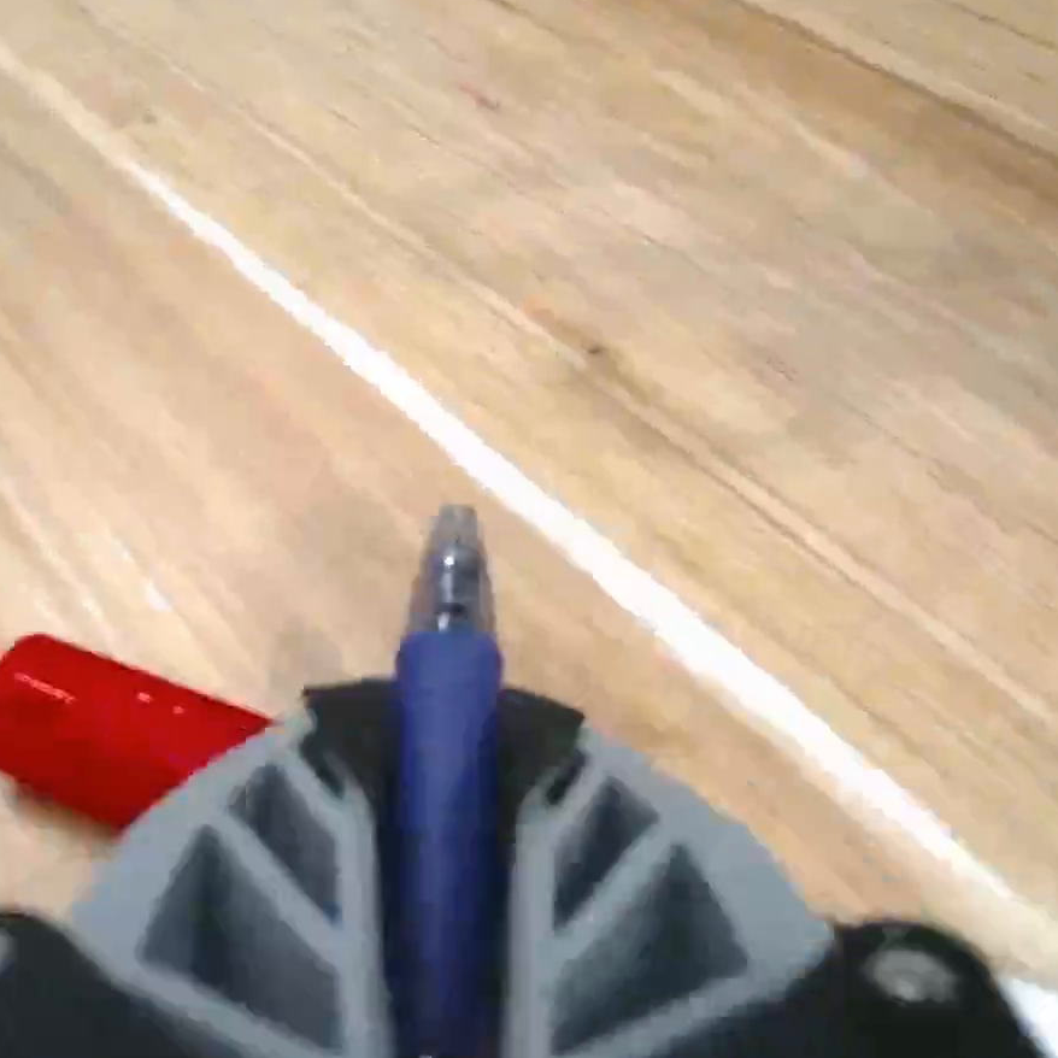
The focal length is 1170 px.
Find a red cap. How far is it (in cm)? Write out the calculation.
Location: (88, 730)
Opposite edges: (83, 816), (138, 669)
Apparent span = √((138 − 83)² + (816 − 669)²) = 157 px
Actual span ≈ 1.7 cm
Distance = focal length × actual span / apparent span = 1170 × 1.7 / 157 = 12.7 cm
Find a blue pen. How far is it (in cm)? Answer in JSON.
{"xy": [441, 863], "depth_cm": 9.6}
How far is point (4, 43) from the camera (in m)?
0.261
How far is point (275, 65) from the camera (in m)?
0.257
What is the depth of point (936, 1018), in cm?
6.7
